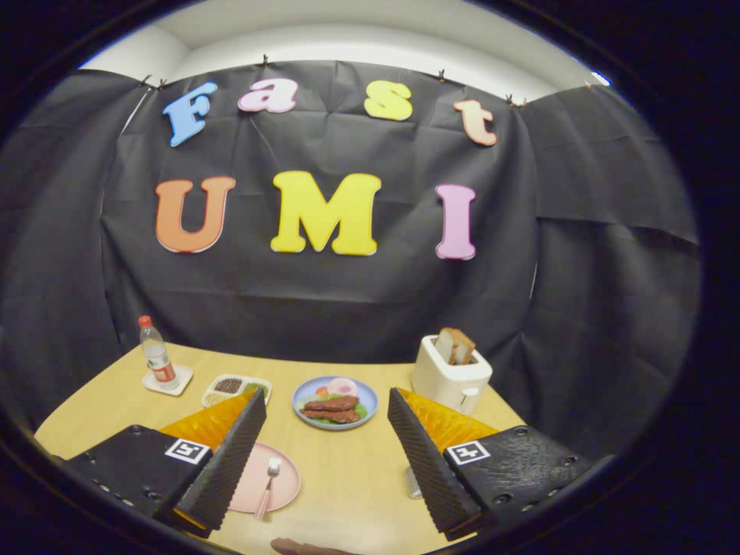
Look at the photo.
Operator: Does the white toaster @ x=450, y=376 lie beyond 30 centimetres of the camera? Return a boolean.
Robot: True
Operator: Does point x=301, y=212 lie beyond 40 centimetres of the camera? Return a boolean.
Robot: True
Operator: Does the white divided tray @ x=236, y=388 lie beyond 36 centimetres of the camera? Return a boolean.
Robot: True
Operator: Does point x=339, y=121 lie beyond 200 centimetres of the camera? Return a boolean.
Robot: False
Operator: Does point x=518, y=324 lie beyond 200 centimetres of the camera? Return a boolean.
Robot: False
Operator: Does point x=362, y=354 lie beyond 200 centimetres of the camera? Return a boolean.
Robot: False
